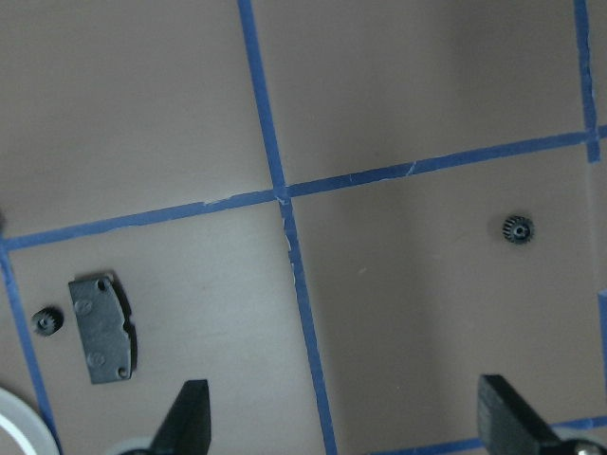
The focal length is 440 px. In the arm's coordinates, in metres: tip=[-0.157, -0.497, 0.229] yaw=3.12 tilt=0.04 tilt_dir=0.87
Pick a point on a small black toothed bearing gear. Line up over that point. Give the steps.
Small black toothed bearing gear: at (517, 229)
Where the gripper would land: (329, 263)
Gap right in the image ≈ 0.148 m
Gap up in the image ≈ 0.026 m
Image right, in the arm's axes = (cos(yaw), sin(yaw)) = (cos(3.12), sin(3.12)) = (-1.000, 0.022)
Image up, in the arm's axes = (-sin(yaw), cos(yaw)) = (-0.022, -1.000)
Move = gap right × image right + gap up × image up = 0.148 × (-1.000, 0.022) + 0.026 × (-0.022, -1.000) = (-0.149, -0.023) m
New position = tip + move = (-0.157, -0.497) + (-0.149, -0.023) = (-0.306, -0.520) m
Distance to move = √((-0.149)² + (-0.023)²) = 0.151 m
Lined up before moving (within 0.02 m)? 0.151 ≥ 0.02, so no
